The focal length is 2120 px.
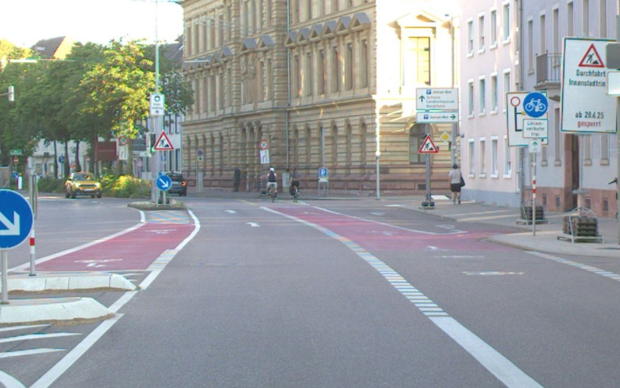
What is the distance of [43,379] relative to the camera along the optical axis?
51.0ft

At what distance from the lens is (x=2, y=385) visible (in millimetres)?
15102

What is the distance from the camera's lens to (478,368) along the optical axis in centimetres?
1638

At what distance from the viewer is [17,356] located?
57.1 feet

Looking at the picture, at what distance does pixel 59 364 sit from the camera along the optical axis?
16622 mm
